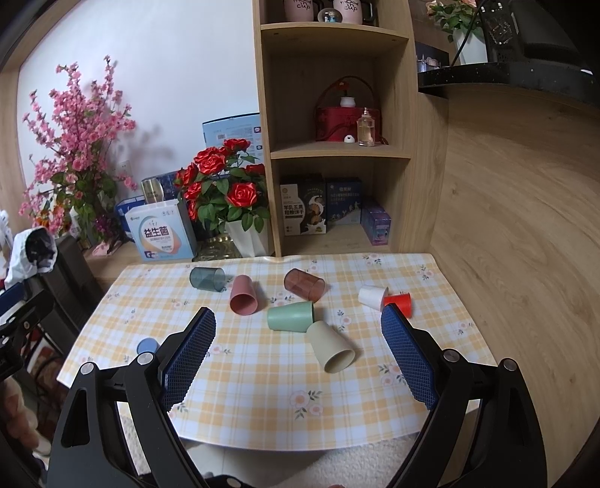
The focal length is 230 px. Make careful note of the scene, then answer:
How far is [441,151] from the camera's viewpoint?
0.54 m

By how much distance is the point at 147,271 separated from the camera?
0.73 m

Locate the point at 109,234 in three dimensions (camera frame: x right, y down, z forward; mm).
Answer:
(-988, -83, 936)

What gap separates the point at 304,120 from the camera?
78.7 centimetres

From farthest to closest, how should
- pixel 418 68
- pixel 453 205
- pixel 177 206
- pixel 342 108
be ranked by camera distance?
pixel 177 206 → pixel 342 108 → pixel 453 205 → pixel 418 68

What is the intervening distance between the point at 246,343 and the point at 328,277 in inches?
11.87

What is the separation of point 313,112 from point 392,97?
31.0 centimetres

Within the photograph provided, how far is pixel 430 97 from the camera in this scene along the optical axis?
17.90 inches

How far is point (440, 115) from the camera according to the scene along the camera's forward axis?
18.80 inches

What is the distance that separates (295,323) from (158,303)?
0.42 meters

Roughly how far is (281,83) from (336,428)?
1.02 m

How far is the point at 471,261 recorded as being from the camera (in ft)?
1.58

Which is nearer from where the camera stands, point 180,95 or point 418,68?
point 418,68

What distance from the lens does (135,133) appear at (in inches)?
31.43

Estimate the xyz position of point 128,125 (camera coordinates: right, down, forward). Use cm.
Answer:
(-63.8, -47.4, 61.6)

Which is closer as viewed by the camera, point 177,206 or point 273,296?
point 273,296

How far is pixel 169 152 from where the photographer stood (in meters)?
0.87
